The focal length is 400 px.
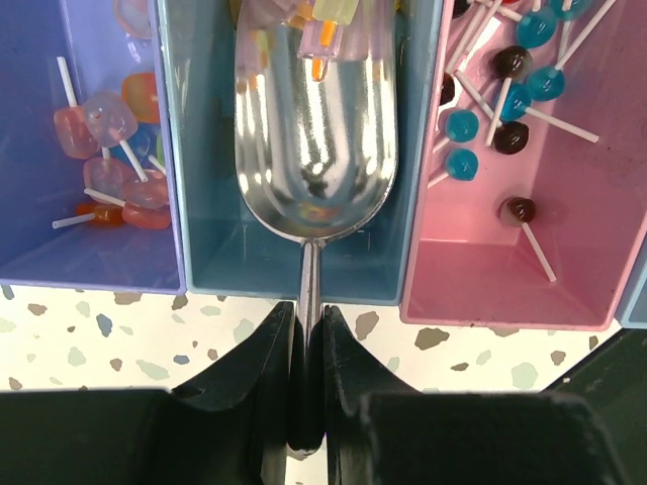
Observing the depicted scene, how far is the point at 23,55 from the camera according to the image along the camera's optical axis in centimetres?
14.7

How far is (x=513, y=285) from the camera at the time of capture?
16.6 cm

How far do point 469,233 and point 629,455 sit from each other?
0.636 ft

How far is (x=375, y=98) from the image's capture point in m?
0.131

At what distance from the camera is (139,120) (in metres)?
0.174

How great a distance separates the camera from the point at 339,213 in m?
0.134

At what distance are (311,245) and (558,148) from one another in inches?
4.59

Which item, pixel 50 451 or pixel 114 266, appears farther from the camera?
pixel 114 266

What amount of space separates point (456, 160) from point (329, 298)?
0.296 feet

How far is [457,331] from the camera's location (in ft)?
0.742

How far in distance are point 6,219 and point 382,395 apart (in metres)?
0.165

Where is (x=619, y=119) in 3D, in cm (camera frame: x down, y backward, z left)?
(-4.3, -13.4, -9.9)

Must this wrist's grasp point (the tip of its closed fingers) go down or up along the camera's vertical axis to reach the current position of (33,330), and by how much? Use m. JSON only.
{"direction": "down", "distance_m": 0.027}

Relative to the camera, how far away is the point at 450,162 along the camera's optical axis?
0.176m

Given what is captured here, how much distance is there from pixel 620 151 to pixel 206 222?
147mm

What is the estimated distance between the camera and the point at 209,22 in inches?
5.18

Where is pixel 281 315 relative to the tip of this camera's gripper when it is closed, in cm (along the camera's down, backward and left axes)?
(-0.2, 2.4, 0.7)

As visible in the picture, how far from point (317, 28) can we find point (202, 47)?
0.126 ft

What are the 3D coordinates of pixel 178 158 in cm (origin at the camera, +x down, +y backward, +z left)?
(-2.7, -12.2, 4.7)

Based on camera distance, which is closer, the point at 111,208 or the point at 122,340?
the point at 111,208

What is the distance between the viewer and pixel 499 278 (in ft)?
0.560

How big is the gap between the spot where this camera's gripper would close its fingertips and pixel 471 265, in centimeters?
8.1

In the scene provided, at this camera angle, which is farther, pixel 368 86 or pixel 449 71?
pixel 449 71

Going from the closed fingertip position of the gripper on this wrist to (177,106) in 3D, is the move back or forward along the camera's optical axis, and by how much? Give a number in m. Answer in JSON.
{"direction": "back", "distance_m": 0.031}

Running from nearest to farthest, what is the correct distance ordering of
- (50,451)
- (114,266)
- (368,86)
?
1. (50,451)
2. (368,86)
3. (114,266)

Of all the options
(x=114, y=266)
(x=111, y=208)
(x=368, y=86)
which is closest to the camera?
(x=368, y=86)

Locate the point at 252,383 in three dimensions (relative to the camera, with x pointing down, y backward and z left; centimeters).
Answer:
(2.7, -7.6, 1.5)
